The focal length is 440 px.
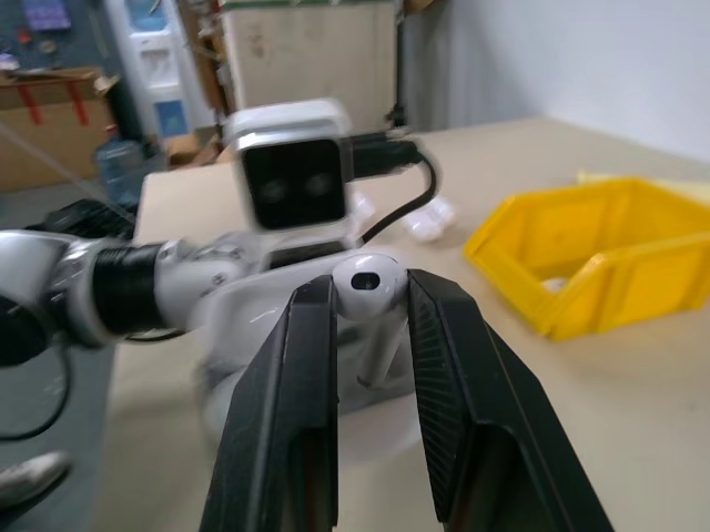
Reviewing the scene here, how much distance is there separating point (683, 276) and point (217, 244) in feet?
1.087

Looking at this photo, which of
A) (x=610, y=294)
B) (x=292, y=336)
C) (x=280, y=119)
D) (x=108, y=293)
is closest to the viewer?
(x=292, y=336)

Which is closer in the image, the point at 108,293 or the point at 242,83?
the point at 108,293

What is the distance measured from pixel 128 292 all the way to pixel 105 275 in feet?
0.055

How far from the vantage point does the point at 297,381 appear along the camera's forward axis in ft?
0.208

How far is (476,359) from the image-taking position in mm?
67

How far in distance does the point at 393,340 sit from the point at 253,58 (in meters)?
1.046

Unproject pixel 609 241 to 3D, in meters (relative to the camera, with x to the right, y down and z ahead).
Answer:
(0.253, -0.024, 0.424)

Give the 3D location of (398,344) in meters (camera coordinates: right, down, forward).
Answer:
(0.012, 0.020, 0.111)

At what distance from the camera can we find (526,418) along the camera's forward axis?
6.0cm

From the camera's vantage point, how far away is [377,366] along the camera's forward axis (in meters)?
0.113

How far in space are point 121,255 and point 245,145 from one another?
0.146m

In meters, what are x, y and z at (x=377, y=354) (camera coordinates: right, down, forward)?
(0.007, 0.022, 0.110)

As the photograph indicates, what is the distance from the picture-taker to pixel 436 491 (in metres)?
0.072

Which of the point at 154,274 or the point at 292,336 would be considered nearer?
the point at 292,336

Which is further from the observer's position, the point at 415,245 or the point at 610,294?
the point at 415,245

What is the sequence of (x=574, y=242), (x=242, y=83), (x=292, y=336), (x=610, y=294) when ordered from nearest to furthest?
(x=292, y=336) < (x=610, y=294) < (x=574, y=242) < (x=242, y=83)

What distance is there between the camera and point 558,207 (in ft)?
1.288

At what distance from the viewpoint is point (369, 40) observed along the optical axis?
1055 mm

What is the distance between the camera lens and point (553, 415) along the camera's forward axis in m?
0.061

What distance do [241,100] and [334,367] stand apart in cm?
108.7

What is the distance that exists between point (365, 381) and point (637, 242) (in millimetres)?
396

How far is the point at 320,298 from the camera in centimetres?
8.3
